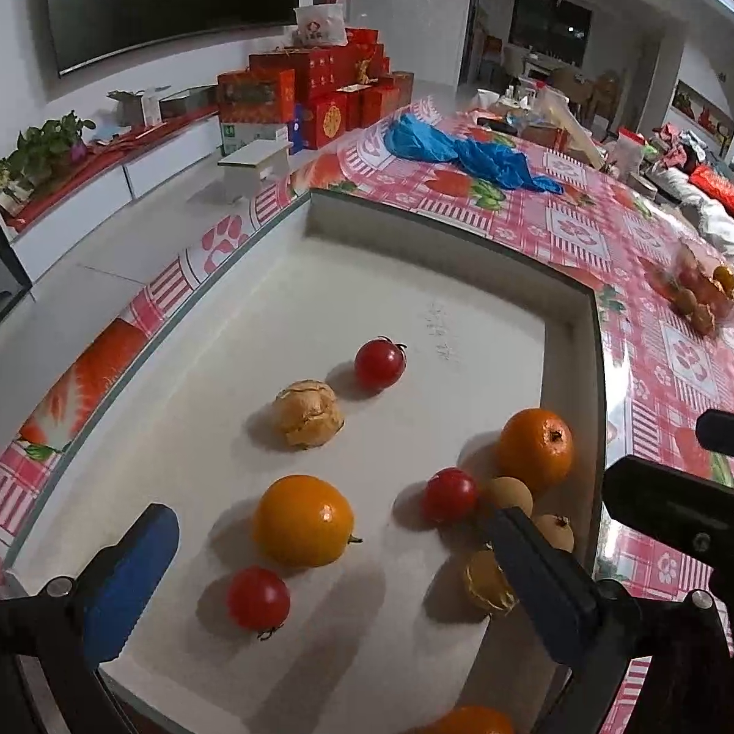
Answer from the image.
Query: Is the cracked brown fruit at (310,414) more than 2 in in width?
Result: no
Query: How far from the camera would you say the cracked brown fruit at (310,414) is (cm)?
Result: 15.4 cm
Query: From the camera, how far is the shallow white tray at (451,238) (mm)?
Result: 225 mm
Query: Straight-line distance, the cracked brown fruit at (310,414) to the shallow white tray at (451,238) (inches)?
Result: 6.3 in
